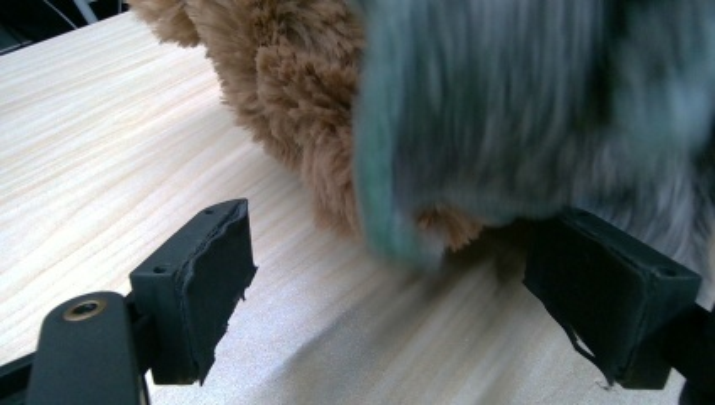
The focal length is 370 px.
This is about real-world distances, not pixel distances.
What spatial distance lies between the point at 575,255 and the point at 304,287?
0.287 ft

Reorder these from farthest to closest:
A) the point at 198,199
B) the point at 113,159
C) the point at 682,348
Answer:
the point at 113,159, the point at 198,199, the point at 682,348

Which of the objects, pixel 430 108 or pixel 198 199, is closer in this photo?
pixel 430 108

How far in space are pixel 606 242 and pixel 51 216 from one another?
0.21m

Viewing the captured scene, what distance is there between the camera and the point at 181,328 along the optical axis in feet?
0.21

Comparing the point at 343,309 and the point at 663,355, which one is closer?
the point at 663,355

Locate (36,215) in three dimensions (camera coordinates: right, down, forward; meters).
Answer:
(-0.149, 0.006, 0.168)

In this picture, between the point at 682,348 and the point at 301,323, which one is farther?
the point at 301,323

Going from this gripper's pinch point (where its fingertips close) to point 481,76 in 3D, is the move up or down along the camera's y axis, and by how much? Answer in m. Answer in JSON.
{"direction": "up", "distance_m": 0.033}

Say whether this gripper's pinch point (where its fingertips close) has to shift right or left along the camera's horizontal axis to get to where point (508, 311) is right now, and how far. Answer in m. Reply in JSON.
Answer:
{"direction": "right", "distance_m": 0.040}

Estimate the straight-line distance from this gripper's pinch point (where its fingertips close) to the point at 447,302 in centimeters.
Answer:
3.5

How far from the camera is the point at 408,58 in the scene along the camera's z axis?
73 millimetres

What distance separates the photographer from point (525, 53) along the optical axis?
7.1 centimetres

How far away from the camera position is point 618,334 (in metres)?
0.07

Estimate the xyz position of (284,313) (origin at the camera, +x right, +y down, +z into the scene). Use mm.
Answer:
(-25, 38, 126)

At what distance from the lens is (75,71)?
0.26 meters

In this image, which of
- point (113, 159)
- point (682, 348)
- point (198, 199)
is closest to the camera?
point (682, 348)

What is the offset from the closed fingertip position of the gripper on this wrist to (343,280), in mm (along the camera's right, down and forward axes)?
(-15, 21, 19)

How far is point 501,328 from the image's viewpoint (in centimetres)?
11.6

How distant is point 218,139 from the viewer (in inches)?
7.52

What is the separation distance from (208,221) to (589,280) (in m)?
0.08

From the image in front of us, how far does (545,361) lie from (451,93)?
3.37 inches

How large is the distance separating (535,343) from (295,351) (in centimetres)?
7.5

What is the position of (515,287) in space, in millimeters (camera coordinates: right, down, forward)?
(54, 29, 124)

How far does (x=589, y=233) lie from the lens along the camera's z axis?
74 mm

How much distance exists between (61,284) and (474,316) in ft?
0.51

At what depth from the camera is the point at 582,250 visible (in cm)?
7.6
